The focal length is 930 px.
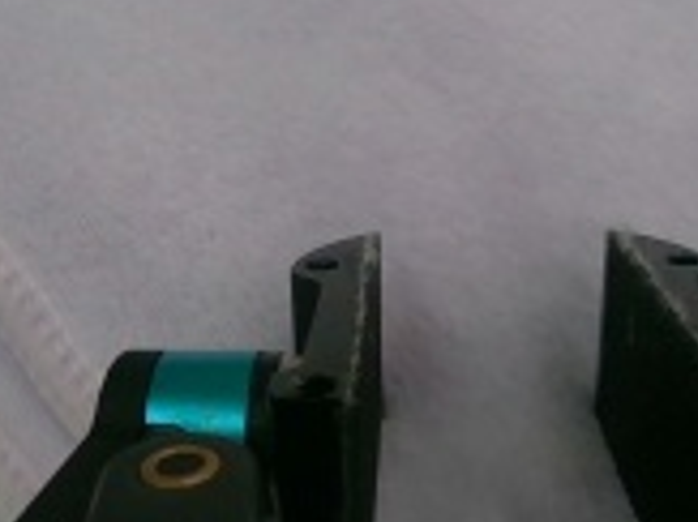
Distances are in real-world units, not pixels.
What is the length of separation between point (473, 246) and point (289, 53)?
0.049 metres

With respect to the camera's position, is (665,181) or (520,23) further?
(520,23)

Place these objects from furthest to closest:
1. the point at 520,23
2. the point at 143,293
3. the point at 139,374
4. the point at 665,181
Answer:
1. the point at 520,23
2. the point at 665,181
3. the point at 143,293
4. the point at 139,374

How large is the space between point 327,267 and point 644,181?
0.061m

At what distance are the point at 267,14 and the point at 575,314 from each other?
0.080 m

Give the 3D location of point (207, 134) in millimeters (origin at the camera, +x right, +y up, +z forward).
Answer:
(-21, 19, 143)

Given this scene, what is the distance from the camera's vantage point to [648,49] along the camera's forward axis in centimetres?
14.9

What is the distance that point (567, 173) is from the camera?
13.8 cm

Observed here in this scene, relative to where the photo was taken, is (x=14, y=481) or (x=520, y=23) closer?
(x=14, y=481)

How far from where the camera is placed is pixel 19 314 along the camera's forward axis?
0.107m

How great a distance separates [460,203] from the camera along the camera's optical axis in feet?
0.441

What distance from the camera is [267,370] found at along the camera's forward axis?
7.9 centimetres

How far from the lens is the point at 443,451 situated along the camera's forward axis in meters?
0.097

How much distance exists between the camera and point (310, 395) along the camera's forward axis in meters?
0.071

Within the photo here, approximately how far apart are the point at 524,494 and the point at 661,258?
0.089 feet

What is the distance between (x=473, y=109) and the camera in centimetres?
14.6

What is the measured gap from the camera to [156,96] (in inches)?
5.73

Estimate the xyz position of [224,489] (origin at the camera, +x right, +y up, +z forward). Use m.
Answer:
(-0.008, -0.016, 0.064)

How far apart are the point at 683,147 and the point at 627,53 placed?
0.020 m

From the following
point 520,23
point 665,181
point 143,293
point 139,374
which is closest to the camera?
point 139,374

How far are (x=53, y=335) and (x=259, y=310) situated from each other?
23mm

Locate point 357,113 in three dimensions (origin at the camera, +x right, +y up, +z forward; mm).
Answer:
(2, 23, 146)

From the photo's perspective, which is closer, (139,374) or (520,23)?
(139,374)
